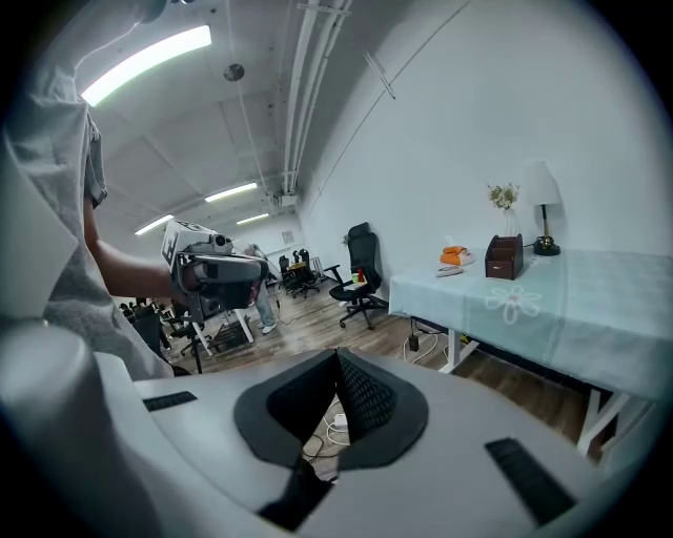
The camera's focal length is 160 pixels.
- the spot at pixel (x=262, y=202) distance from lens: 481 centimeters.
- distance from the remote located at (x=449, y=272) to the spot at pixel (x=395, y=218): 103 centimeters.
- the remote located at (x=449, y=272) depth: 55 centimeters.
